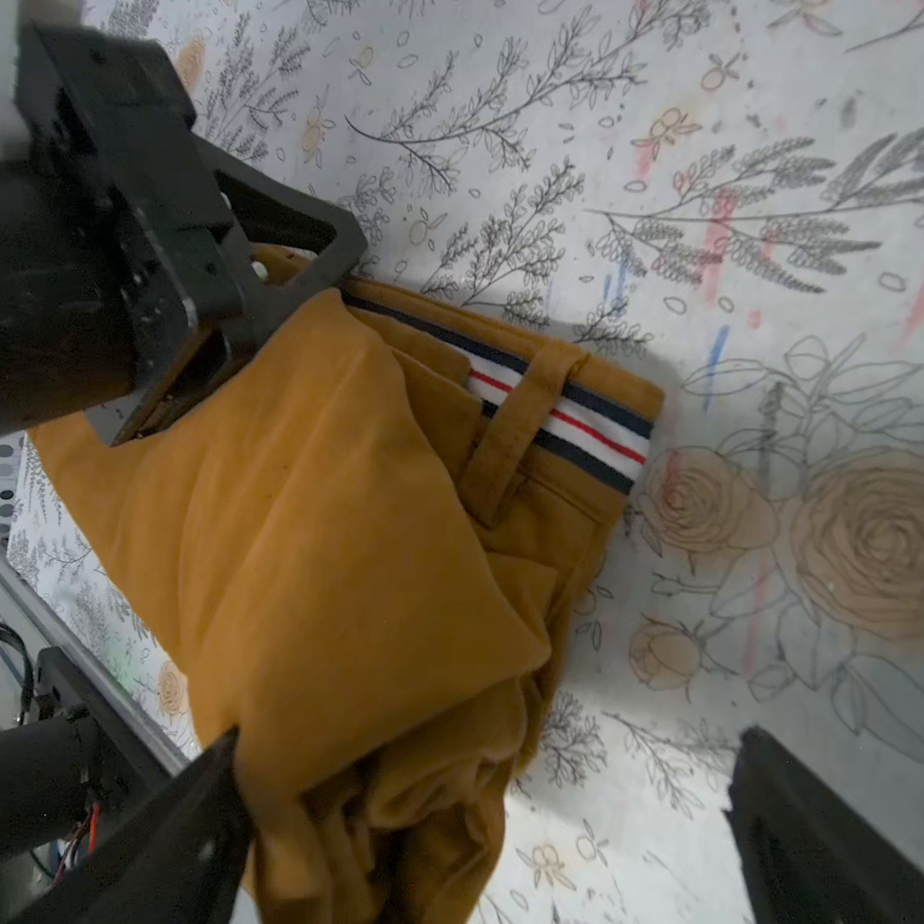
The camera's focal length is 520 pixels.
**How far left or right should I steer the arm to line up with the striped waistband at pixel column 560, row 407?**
Right by 1.8 cm.

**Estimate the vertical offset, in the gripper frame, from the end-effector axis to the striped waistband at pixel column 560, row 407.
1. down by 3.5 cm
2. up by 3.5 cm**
2. up by 3.5 cm

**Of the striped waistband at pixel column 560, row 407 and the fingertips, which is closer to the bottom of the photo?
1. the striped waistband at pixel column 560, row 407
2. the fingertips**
2. the fingertips

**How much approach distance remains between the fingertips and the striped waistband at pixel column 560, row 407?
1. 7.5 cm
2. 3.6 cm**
1. 7.5 cm

